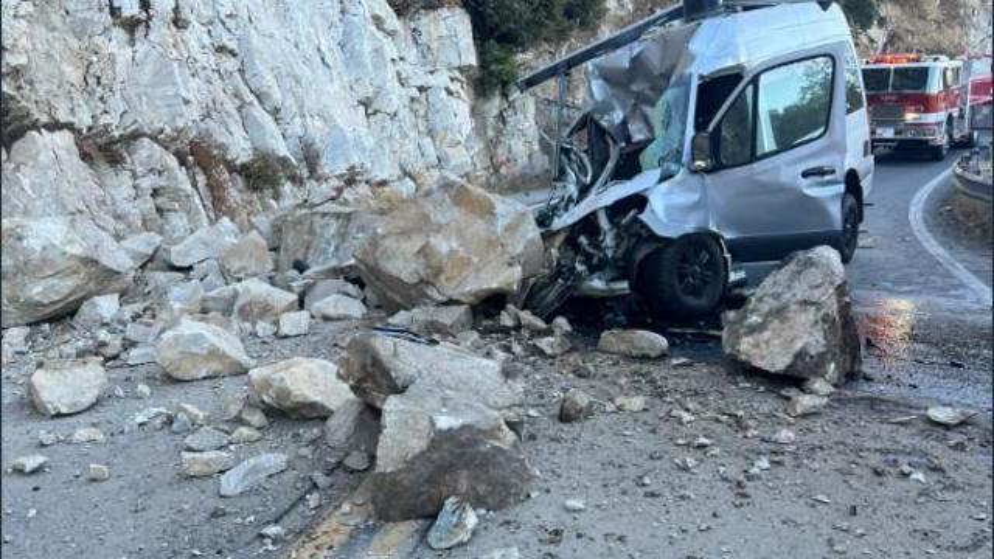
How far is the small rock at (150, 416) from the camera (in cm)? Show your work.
Endpoints: (133, 420), (173, 413)
Real size ≈ 19.4 cm
Size in the image = √((173 − 133)² + (420 − 413)²) = 41 px
Focal length ≈ 930 px
Depth = focal length × real size / size in the image = 930 × 19.4 / 41 = 440.0 cm
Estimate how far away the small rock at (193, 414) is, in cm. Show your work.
Endpoints: (177, 406), (207, 422)
Real size ≈ 16.3 cm
Size in the image = √((207 − 177)² + (422 − 406)²) = 34 px
Depth = focal length × real size / size in the image = 930 × 16.3 / 34 = 445.9 cm
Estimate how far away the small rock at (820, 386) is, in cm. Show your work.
Endpoints: (802, 383), (835, 389)
Real size ≈ 16.7 cm
Size in the image = √((835 − 802)² + (389 − 383)²) = 34 px
Depth = focal length × real size / size in the image = 930 × 16.7 / 34 = 456.8 cm
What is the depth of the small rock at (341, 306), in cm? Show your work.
Endpoints: (309, 307), (366, 307)
Real size ≈ 38.2 cm
Size in the image = 366 − 309 = 57 px
Depth = focal length × real size / size in the image = 930 × 38.2 / 57 = 623.3 cm
